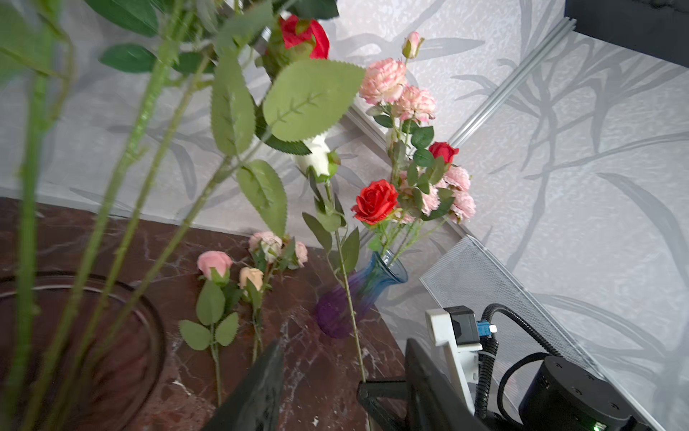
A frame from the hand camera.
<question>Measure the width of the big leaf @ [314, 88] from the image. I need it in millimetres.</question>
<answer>47</answer>
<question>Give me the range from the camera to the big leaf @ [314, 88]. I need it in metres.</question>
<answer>0.159</answer>
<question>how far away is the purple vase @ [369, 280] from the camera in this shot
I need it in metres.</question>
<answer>0.534</answer>
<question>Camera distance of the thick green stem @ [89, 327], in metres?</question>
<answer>0.148</answer>
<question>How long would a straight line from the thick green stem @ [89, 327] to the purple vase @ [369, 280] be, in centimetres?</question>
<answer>44.7</answer>
